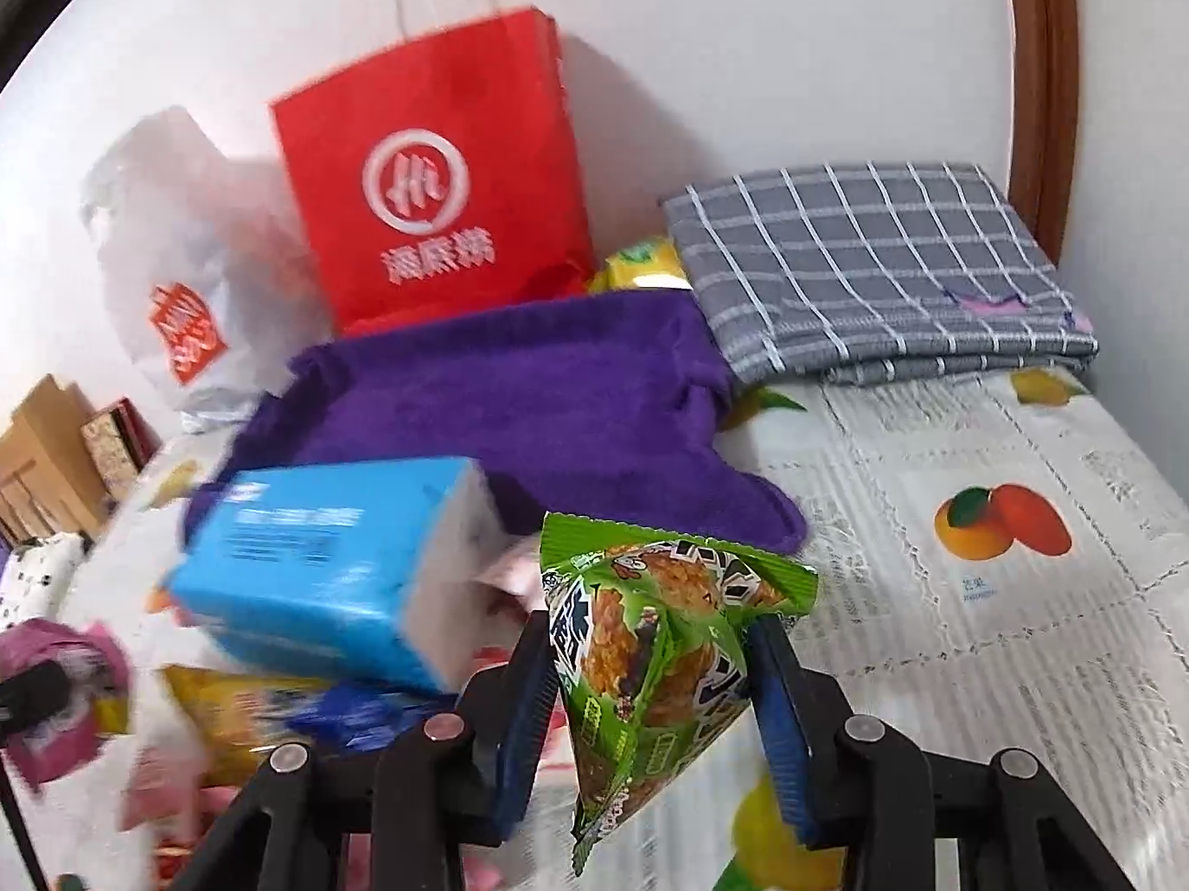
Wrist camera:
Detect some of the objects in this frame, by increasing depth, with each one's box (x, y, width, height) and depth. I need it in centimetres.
1. yellow snack bag: [161, 665, 170, 120]; 13.4 cm
2. blue tissue pack: [168, 458, 340, 234]; 16.9 cm
3. red paper bag: [272, 9, 321, 326]; 32.0 cm
4. purple towel: [184, 290, 622, 263]; 32.4 cm
5. gray plaid cloth: [663, 163, 435, 221]; 36.3 cm
6. yellow snack bag: [588, 237, 102, 57]; 39.6 cm

